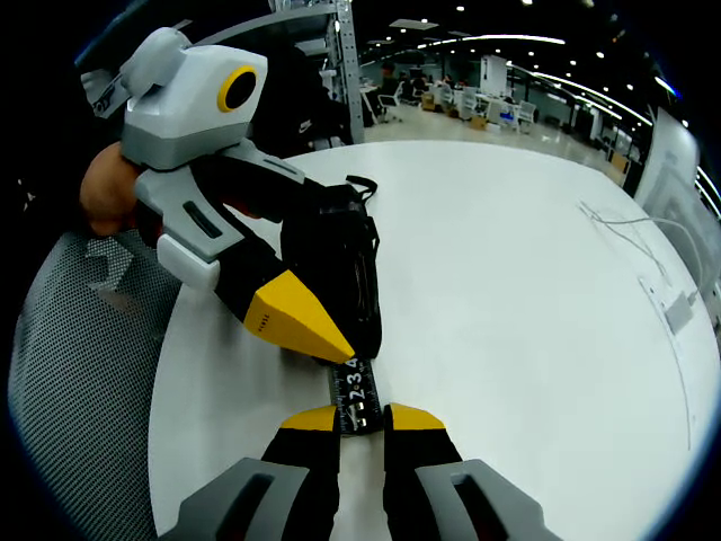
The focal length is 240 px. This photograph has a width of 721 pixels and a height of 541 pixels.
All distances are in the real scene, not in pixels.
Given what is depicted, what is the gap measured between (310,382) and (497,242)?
0.20m

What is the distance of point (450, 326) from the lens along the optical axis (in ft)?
0.49

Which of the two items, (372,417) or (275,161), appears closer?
(372,417)

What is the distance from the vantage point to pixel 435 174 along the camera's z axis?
0.29 metres

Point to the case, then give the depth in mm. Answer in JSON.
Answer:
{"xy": [332, 272], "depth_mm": 118}

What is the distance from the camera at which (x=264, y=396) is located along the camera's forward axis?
13.2 cm

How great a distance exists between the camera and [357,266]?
0.12 m

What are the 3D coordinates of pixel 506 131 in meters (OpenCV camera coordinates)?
(2.380, -2.596, 2.777)

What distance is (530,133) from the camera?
2.77 m

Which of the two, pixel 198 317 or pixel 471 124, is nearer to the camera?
pixel 198 317

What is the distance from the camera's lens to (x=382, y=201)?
249mm

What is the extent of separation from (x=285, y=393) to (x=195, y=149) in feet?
0.52

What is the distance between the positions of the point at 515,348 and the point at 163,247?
8.11 inches

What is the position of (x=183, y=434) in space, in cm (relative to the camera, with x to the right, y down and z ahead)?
(-12.9, 10.5, 11.0)

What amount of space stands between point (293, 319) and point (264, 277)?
2.2 cm

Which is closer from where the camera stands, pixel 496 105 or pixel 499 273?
pixel 499 273

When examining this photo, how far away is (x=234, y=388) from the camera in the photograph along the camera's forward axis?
135 mm

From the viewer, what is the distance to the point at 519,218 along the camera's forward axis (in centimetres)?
21.6
